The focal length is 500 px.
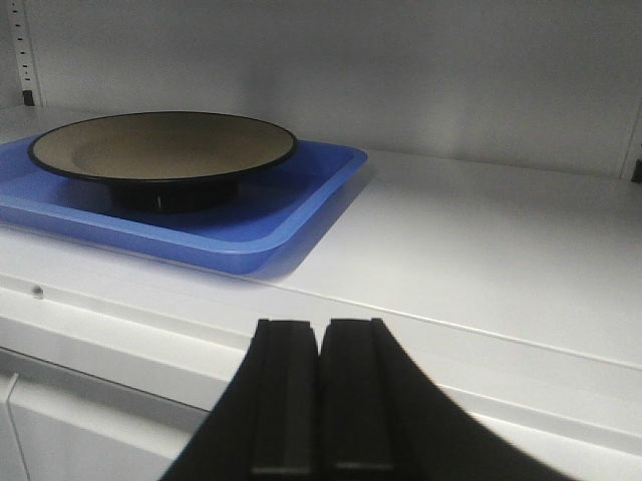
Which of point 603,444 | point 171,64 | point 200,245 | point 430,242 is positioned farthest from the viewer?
point 171,64

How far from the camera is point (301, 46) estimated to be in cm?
61.9

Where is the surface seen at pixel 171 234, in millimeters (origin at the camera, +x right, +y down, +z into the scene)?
(-98, 7, 313)

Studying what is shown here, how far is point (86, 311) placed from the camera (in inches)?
11.60

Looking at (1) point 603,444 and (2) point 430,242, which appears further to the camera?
(2) point 430,242

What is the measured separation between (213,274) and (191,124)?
0.253 meters

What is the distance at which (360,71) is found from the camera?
0.605 m

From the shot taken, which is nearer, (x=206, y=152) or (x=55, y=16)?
(x=206, y=152)

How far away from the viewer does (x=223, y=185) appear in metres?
0.433

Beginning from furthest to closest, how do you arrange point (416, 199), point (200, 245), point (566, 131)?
point (566, 131) → point (416, 199) → point (200, 245)

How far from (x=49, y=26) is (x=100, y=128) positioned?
36.6 cm

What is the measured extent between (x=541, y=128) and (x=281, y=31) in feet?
1.091

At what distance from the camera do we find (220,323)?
0.902ft

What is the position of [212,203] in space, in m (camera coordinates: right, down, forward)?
(-0.099, -0.018, 0.430)

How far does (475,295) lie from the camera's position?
319 mm

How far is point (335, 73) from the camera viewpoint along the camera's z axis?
61.6 cm

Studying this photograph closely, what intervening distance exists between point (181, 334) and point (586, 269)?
280 mm

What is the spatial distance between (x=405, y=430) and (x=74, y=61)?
2.675 ft

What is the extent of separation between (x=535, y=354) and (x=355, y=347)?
0.673 feet

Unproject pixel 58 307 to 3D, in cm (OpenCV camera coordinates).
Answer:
(-16.0, 5.0, 29.7)

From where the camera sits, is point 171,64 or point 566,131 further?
point 171,64

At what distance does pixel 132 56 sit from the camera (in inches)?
27.65

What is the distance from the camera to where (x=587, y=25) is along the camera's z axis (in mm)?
514
